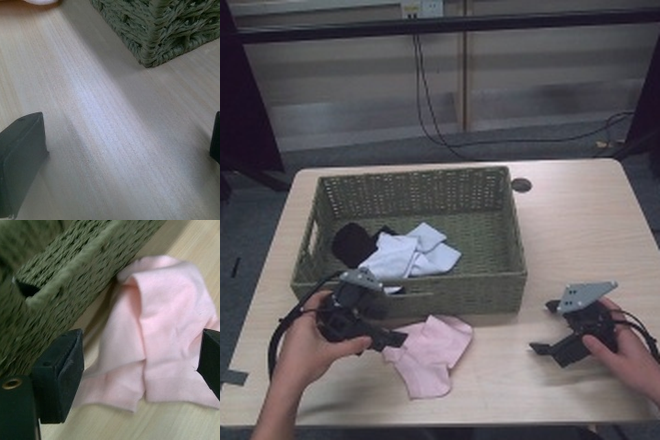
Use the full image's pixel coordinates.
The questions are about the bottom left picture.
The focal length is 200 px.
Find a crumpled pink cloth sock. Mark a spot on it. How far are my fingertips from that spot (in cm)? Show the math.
Where the fingertips would meet: pixel (139, 343), depth ≈ 11.4 cm
Crumpled pink cloth sock: pixel (162, 334), depth ≈ 18.3 cm
Ahead = object depth - fingertip depth = 18.3 - 11.4 = 6.9 cm
Right of the fingertips ≈ 2.7 cm
Down from the fingertips ≈ -0.4 cm
Total distance = √(ahead² + right² + down²) = √(6.9² + 2.7² + (-0.4)²) = 7.4 cm
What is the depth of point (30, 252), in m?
0.070
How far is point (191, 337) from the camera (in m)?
0.191
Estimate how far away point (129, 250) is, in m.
0.177
